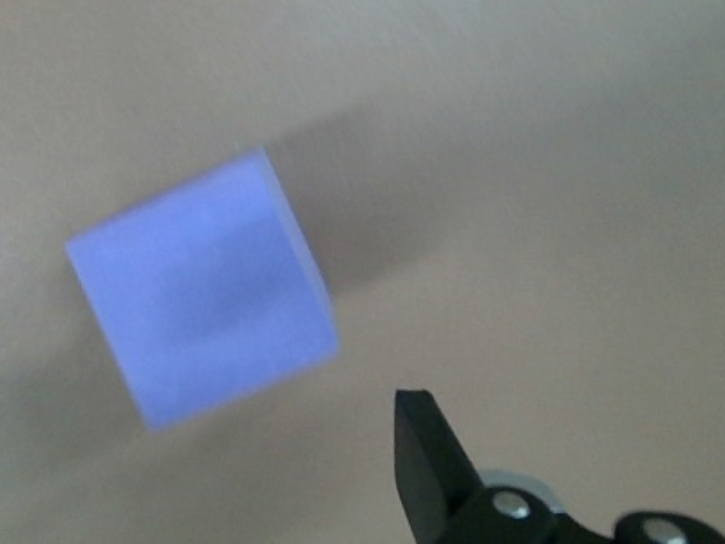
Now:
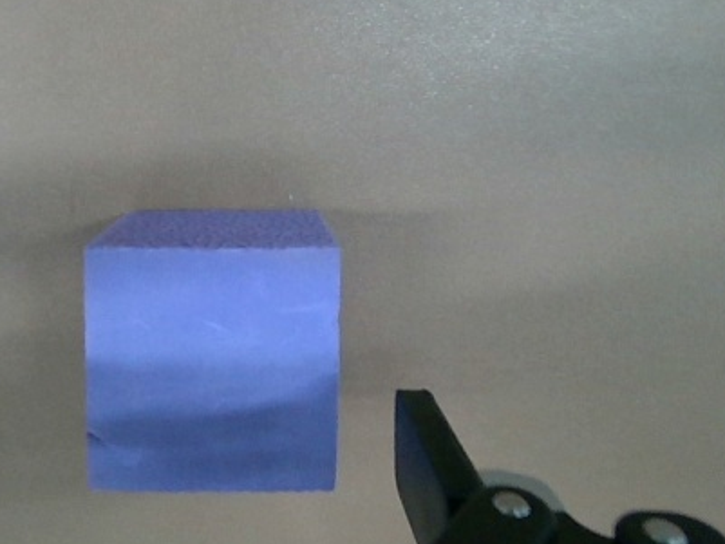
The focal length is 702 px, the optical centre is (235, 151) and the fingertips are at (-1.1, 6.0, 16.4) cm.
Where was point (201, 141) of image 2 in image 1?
[146, 133]
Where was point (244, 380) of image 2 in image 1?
[229, 291]
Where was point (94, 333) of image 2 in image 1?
[98, 305]
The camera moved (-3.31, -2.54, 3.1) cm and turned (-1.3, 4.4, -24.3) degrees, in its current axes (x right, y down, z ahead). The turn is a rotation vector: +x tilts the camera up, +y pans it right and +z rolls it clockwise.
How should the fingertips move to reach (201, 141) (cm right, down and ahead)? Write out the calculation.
Same point in image 1: (146, 133)
Lens distortion: small
Corrected for the turn = (146, 133) rotated by (1.3, -4.4, 24.3) degrees = (111, 70)
Shift in x = 111 − 201 = -90 px
Pixels from centre = 111 − 235 = -124 px
Depth = (focal length × move right − pixels from centre × move ahead) ÷ shift = (702 × (-3.31) − (-124) × 3.1) ÷ (-90) = (-2323.62 − (-384.4)) ÷ (-90) = -1939.22 ÷ (-90) = 21.5 cm
Right of the camera = (x − centre x) × depth ÷ focal length = (201 − 235) × 21.5 ÷ 702 = -1.0 cm
Down from the camera = (y − centre y) × depth ÷ focal length = (141 − 151) × 21.5 ÷ 702 = -0.3 cm
Offset = (right, down, depth) − fingertips = (-1.0, -0.3, 21.5) − (-1.1, 6.0, 16.4) = (0.1, -6.3, 5.1) cm
Is that point where the fingertips would close? no
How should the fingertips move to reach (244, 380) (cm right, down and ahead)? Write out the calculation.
Same point in image 1: (229, 291)
Lens distortion: small
Corrected for the turn = (229, 291) rotated by (1.3, -4.4, 24.3) degrees = (123, 250)
Shift in y = 250 − 380 = -130 px
Pixels from centre = 250 − 151 = 99 px
Depth = (focal length × move down − pixels from centre × move ahead) ÷ shift = (702 × (-2.54) − 99 × 3.1) ÷ (-130) = (-1783.08 − 306.9) ÷ (-130) = -2089.98 ÷ (-130) = 16.1 cm
Right of the camera = (x − centre x) × depth ÷ focal length = (244 − 235) × 16.1 ÷ 702 = 0.2 cm
Down from the camera = (y − centre y) × depth ÷ focal length = (380 − 151) × 16.1 ÷ 702 = 5.3 cm
Offset = (right, down, depth) − fingertips = (0.2, 5.3, 16.1) − (-1.1, 6.0, 16.4) = (1.3, -0.7, -0.3) cm
Is that point where the fingertips would close? yes
